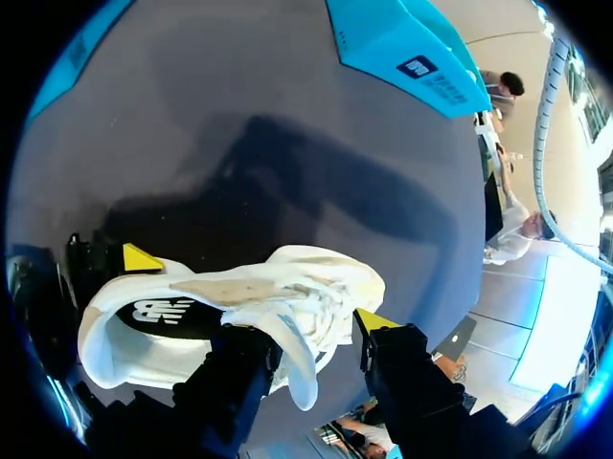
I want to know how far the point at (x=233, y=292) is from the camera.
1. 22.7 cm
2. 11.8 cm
2. 11.8 cm
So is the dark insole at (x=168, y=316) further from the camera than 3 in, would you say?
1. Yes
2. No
1. Yes
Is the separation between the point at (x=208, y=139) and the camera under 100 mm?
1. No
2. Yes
1. No
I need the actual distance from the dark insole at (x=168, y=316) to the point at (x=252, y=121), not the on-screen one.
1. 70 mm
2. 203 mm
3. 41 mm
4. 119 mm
2. 203 mm
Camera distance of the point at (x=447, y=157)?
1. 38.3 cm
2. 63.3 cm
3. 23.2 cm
1. 38.3 cm
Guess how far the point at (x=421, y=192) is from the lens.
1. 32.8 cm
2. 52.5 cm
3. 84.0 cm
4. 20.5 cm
1. 32.8 cm
